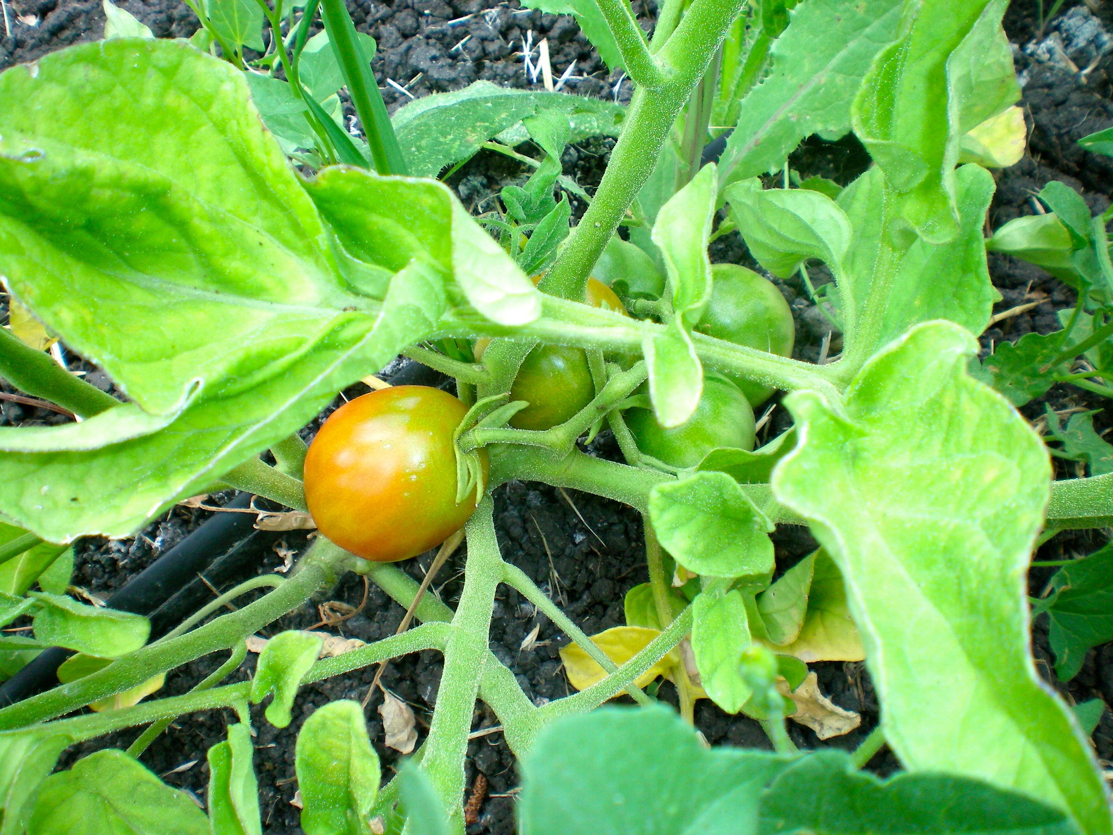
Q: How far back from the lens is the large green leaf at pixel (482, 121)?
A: 0.336 m
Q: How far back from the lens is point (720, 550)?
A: 0.221 m
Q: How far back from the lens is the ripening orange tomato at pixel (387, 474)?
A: 0.286 m
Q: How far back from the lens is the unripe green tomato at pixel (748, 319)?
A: 0.349 m
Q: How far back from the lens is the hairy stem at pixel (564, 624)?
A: 0.289 m
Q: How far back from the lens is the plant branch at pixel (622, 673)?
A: 0.256 m
